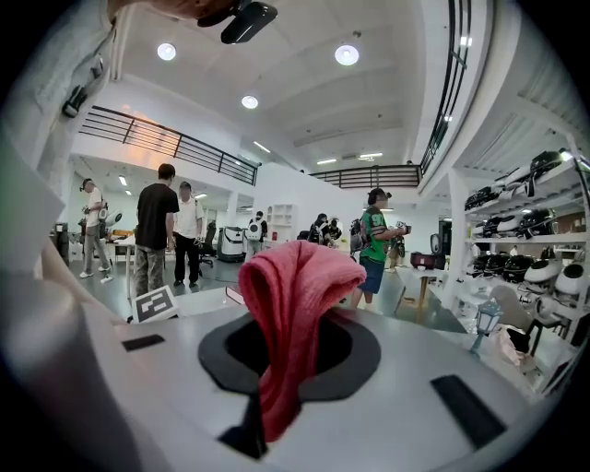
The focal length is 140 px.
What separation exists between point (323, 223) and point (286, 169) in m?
2.784

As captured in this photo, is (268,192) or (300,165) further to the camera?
(300,165)

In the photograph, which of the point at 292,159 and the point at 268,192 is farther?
the point at 292,159

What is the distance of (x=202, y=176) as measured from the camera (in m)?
3.667

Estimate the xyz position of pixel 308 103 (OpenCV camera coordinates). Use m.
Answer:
(0.548, -5.082, 4.384)

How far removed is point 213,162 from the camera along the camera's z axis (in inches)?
159.76

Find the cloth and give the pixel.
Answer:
[291, 313]

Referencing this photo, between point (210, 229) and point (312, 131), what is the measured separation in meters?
6.253

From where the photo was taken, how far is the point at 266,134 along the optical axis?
5764 mm

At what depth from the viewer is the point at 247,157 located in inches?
255.66

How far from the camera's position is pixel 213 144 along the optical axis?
3980mm

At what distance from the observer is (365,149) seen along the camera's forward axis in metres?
6.305

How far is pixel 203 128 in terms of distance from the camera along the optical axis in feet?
11.745

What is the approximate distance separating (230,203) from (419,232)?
713.9cm

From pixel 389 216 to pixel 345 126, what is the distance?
14.490 ft

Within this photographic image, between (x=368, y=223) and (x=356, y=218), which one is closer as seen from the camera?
(x=368, y=223)

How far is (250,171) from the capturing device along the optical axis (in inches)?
215.12

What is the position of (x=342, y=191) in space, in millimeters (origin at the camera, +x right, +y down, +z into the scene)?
(1274, -1053, 3516)
